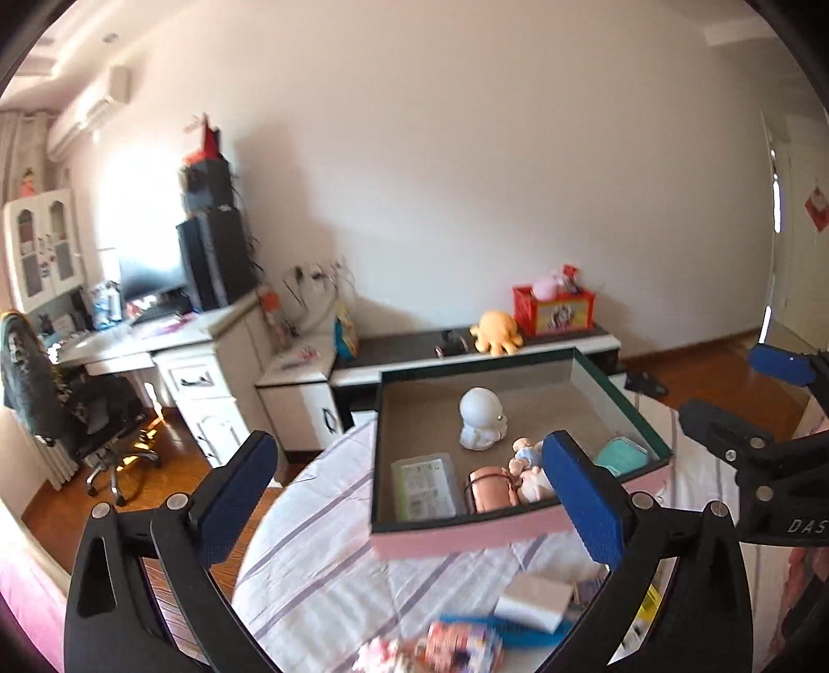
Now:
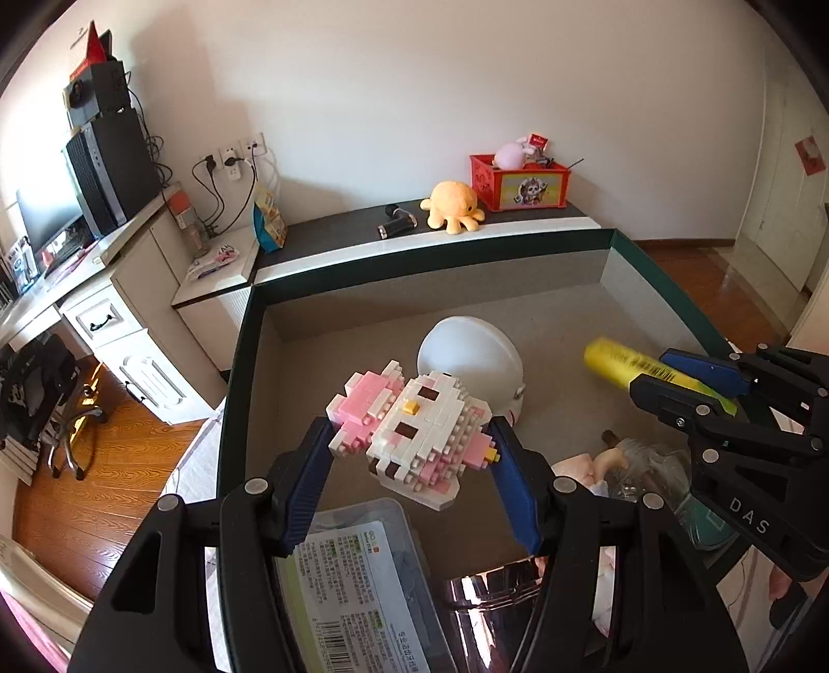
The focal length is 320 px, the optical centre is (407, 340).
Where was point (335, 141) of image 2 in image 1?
[403, 271]
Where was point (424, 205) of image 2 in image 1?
[473, 331]
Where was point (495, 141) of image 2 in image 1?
[533, 272]
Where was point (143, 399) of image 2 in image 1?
[209, 456]
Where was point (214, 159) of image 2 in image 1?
[302, 271]
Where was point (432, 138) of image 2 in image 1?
[482, 273]
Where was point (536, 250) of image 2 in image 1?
[526, 361]
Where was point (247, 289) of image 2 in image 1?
[325, 385]
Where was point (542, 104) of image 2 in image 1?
[572, 236]
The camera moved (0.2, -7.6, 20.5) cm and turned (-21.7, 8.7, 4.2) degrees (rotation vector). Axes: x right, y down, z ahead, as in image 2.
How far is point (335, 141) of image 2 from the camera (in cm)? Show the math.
Match in image 1: (403, 271)
Lens distortion: too large to triangulate
Depth: about 93.6 cm
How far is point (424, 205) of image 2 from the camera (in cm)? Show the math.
Match in image 1: (473, 331)
Lens distortion: too large to triangulate
Depth: about 98.9 cm
